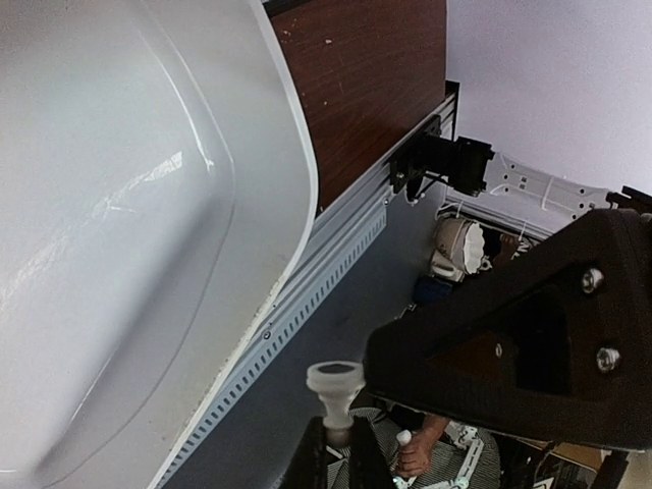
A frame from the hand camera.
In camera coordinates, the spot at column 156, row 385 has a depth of twenty-one centimetres.
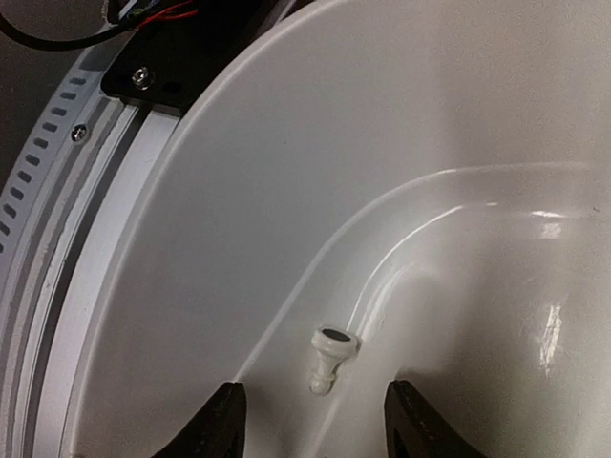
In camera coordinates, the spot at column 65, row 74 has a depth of fifteen centimetres.
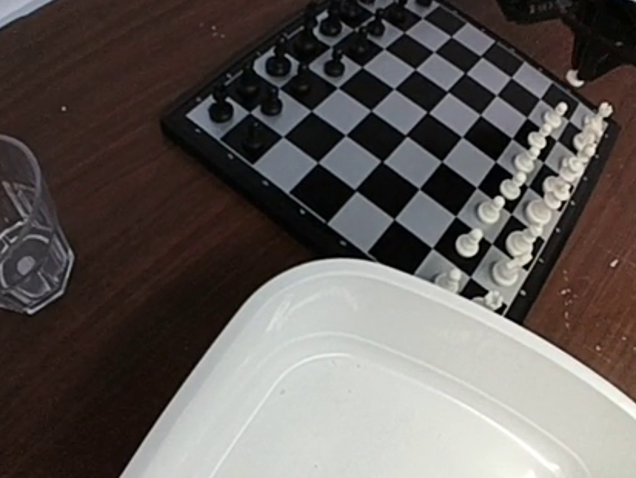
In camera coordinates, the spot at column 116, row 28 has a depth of forty centimetres.
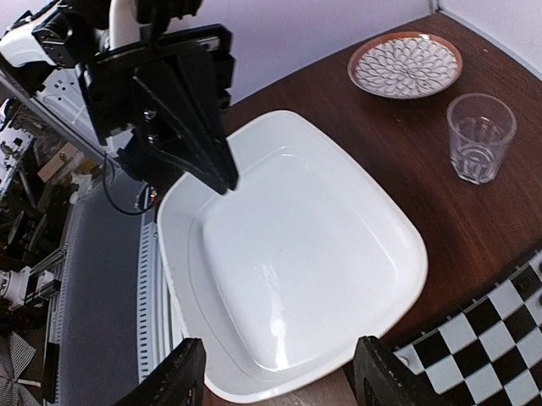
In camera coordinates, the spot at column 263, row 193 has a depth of forty-six centimetres.
